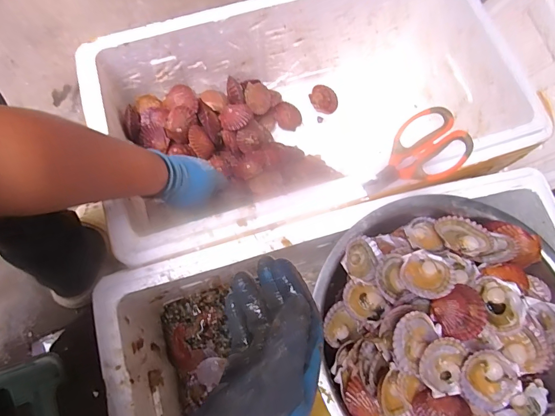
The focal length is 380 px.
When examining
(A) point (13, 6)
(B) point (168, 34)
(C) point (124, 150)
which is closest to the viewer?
(C) point (124, 150)

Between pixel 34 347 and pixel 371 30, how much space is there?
0.920 metres

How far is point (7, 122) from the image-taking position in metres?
0.302

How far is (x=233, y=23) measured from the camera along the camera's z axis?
26.05 inches

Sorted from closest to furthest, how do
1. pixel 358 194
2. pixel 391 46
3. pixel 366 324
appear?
pixel 366 324, pixel 358 194, pixel 391 46

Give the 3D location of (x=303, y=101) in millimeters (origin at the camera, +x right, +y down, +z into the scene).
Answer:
(59, -243, 871)

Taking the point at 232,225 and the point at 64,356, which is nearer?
the point at 232,225

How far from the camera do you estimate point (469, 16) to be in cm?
67.1

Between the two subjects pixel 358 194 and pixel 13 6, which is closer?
pixel 358 194

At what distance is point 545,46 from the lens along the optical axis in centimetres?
70.7

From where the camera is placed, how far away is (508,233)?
0.544m

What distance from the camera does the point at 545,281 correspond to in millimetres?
565

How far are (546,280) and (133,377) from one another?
60.1cm

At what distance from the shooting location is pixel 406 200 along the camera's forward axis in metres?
0.561

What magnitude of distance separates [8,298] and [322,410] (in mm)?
643

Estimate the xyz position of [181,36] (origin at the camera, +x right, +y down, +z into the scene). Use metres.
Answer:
(-0.165, -0.294, 0.654)

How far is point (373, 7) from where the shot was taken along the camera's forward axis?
2.402 feet

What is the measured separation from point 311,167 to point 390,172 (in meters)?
0.303

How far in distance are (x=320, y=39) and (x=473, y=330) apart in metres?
0.604

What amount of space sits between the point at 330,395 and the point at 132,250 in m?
0.323

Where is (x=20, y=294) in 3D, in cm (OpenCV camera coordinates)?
(-51.4, 17.3, 76.0)

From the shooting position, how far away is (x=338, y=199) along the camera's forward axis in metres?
0.556

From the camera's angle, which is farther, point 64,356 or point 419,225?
point 64,356
